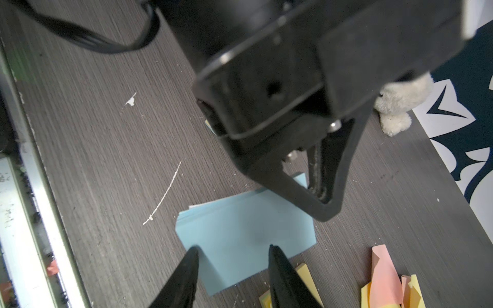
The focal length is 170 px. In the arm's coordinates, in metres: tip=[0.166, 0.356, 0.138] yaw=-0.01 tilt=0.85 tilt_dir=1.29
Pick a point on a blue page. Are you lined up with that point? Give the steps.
Blue page: pixel (242, 222)
Going straight down, the gripper lands at: (237, 253)
Gap right in the picture ≈ 0.000 m
Gap up in the picture ≈ 0.016 m
Picture right, in the arm's axes = (cos(yaw), sin(yaw)) = (cos(-0.01), sin(-0.01)) = (1.000, -0.010)
Picture up, in the arm's axes = (-sin(yaw), cos(yaw)) = (0.010, 1.000)
Move = gap right × picture right + gap up × picture up = 0.000 × (1.000, -0.010) + 0.016 × (0.010, 1.000) = (0.000, 0.016) m
Target = tip + move = (0.166, 0.356) + (0.000, 0.016) = (0.166, 0.372) m
Distance to move = √(0.000² + 0.016²) = 0.016 m
Lined up (within 0.02 m)? 0.016 < 0.02, so yes
